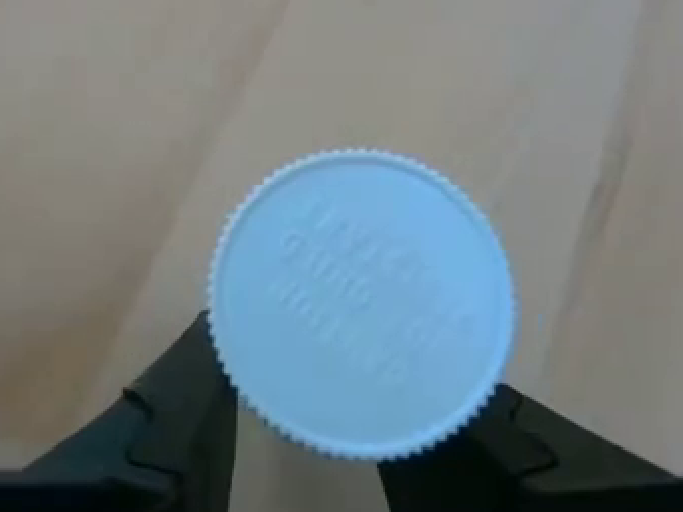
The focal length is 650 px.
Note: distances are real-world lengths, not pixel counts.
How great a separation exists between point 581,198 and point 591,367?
4.3 cm

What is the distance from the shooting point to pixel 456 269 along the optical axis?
6.1cm

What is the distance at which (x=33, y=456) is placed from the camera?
0.112 m

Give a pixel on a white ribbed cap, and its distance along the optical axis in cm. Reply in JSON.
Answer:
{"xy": [363, 301], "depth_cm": 5.9}

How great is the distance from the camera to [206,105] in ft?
0.450

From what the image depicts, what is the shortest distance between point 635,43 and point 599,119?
3.0 cm

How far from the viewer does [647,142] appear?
0.191 metres

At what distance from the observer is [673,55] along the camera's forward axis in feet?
0.660

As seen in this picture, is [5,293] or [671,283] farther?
[671,283]

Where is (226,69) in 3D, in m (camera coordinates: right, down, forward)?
(-0.025, -0.041, 0.141)

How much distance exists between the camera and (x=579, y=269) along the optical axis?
173mm

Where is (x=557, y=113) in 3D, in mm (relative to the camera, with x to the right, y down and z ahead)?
(56, -37, 179)

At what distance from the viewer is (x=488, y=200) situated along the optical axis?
16.4 cm

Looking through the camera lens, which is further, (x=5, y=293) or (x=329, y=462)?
(x=329, y=462)

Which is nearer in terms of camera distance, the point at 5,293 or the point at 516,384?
the point at 5,293

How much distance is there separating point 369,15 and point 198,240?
0.235ft

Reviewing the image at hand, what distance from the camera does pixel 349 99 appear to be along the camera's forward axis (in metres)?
0.153
